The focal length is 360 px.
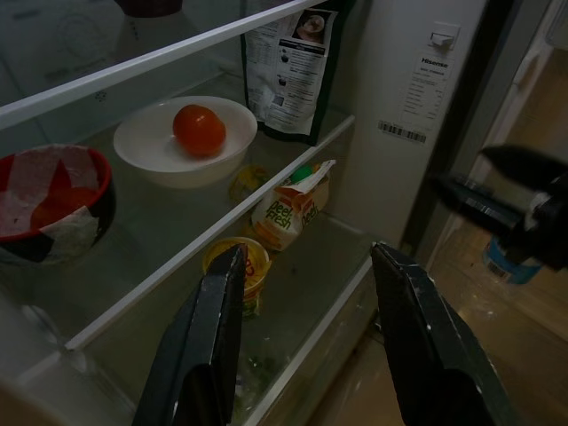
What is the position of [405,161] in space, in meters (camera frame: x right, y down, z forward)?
(0.185, -0.082, 0.542)

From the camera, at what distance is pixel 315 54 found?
41.1 centimetres

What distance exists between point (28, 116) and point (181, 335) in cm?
17.5

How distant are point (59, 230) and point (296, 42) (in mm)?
317

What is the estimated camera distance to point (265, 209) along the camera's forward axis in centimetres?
47.8

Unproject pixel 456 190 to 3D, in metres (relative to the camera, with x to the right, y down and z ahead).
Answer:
(0.126, -0.018, 0.260)

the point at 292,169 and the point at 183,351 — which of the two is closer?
the point at 183,351

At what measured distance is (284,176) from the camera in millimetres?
434

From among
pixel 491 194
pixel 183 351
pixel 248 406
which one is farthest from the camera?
pixel 248 406

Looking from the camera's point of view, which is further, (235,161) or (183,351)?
(235,161)

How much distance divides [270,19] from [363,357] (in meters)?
0.74

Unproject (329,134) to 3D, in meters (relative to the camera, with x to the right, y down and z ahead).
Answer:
(0.065, -0.113, 0.505)

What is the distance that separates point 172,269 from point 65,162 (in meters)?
0.17

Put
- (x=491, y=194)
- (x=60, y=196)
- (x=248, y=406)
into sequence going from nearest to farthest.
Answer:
1. (x=491, y=194)
2. (x=60, y=196)
3. (x=248, y=406)

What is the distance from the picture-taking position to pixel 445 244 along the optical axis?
558 millimetres

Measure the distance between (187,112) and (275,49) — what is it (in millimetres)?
131

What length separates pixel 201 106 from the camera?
46.0 cm

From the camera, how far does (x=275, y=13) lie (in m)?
0.30

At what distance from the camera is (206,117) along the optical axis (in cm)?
42.0

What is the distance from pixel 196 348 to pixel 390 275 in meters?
0.05

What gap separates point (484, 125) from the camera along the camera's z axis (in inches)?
17.34

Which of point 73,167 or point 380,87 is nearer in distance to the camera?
point 73,167

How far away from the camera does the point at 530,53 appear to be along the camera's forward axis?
14.53 inches
